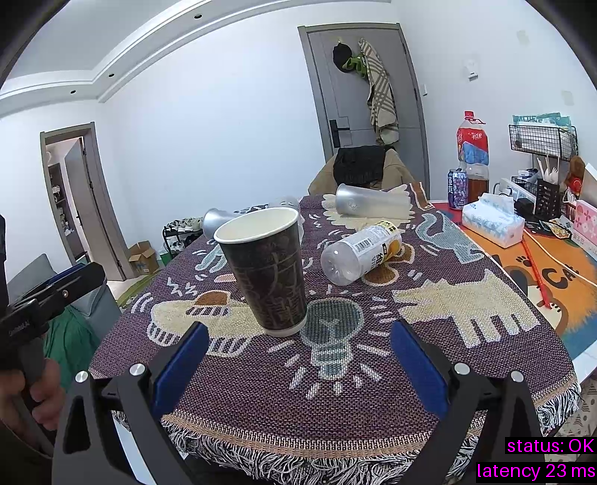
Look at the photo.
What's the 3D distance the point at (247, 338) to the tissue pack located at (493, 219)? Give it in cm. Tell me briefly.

Somewhere around 50.2 cm.

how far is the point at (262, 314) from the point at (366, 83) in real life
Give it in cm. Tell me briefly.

Roughly 197.4 cm in a straight line.

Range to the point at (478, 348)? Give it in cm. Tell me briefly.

Maybe 17.3 cm.

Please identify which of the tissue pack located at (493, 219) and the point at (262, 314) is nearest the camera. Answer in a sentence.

The point at (262, 314) is closer.

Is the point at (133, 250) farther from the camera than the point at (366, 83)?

yes

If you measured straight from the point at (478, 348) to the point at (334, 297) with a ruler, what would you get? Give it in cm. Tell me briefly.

About 20.0 cm.

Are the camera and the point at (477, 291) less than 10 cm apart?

no

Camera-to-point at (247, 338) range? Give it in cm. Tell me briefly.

27.0 cm or so.

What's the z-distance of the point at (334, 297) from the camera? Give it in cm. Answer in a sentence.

The depth is 30.8 cm.

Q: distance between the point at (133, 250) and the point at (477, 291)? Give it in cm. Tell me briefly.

Close to 319.7 cm.

